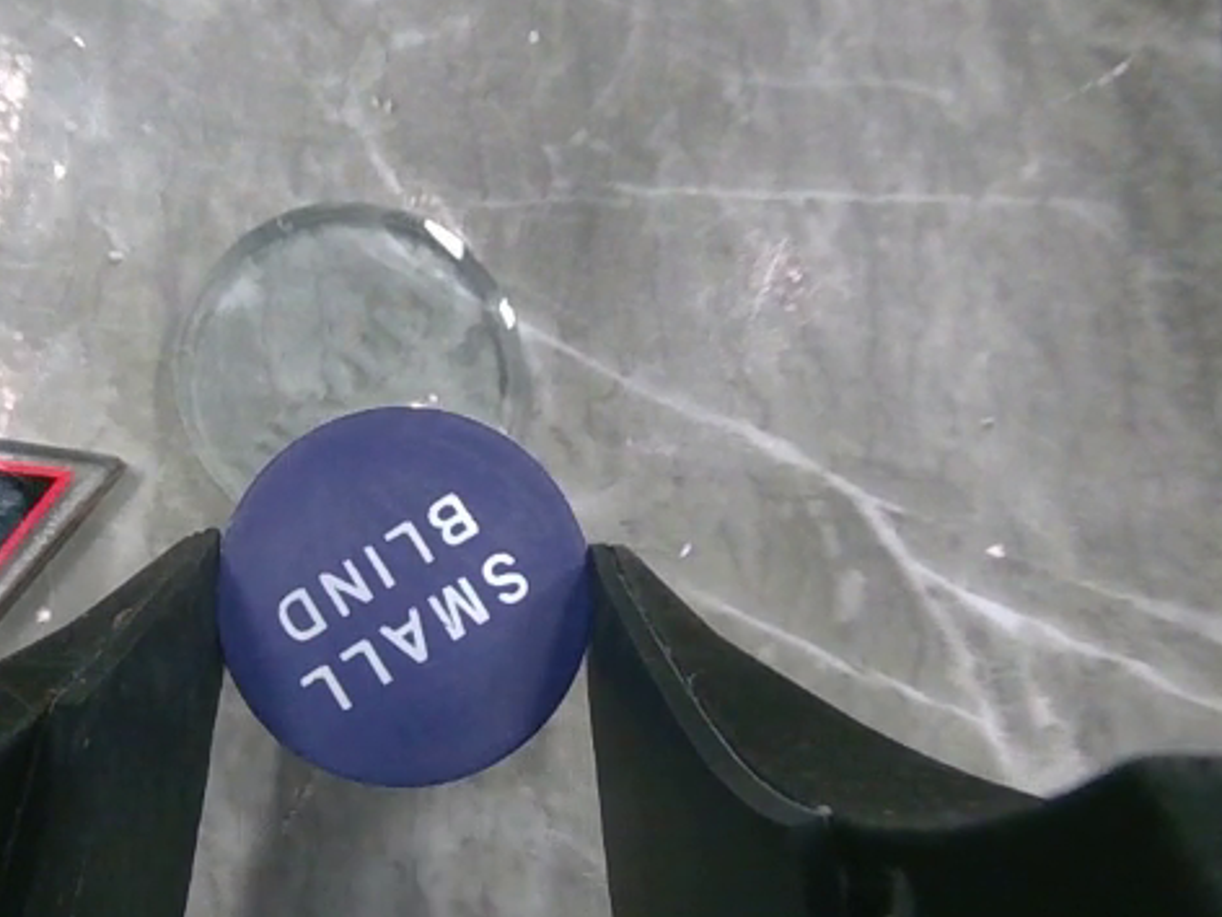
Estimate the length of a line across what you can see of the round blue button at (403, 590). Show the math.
Physical span ≈ 4.5 cm
Opposite edges: (403, 410), (403, 786)
Apparent span = 786 − 410 = 376 px
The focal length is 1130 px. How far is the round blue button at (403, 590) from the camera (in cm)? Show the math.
Depth = focal length × physical span / apparent span = 1130 × 4.5 / 376 = 13.5 cm
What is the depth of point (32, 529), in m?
0.179
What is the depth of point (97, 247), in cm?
19.2
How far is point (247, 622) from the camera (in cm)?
11.9
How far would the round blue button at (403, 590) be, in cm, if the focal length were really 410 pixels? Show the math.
Depth = focal length × physical span / apparent span = 410 × 4.5 / 376 = 4.9 cm
